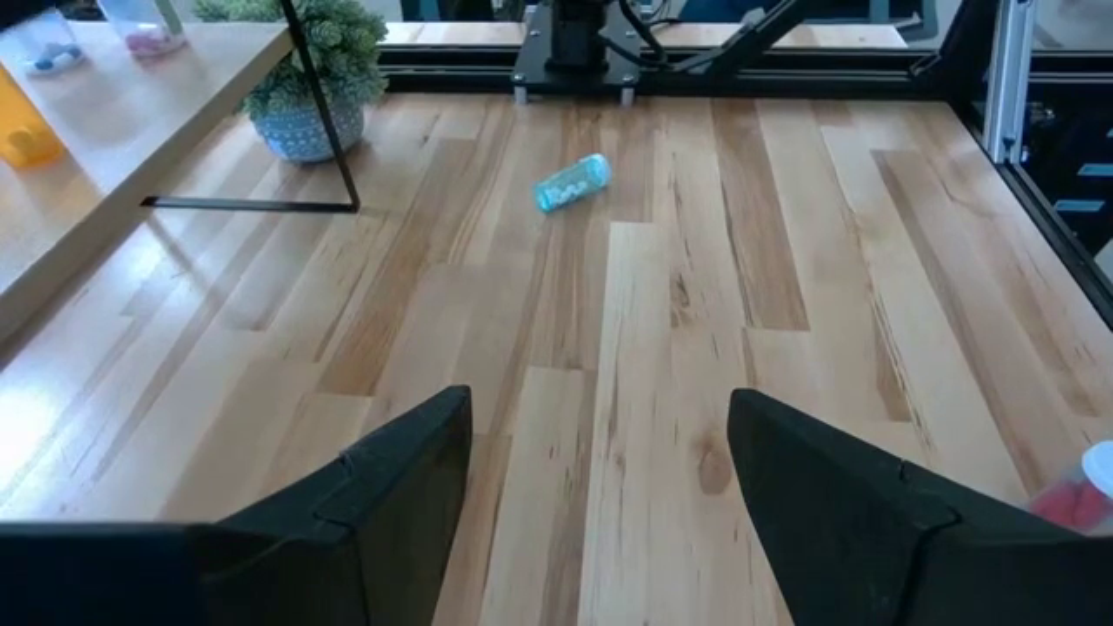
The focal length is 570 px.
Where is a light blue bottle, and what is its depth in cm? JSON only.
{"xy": [578, 181], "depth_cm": 45.4}
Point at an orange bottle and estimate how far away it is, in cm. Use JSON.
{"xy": [32, 146], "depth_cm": 25.6}
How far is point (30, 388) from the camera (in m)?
0.351
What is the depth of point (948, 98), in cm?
53.7
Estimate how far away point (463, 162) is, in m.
0.503
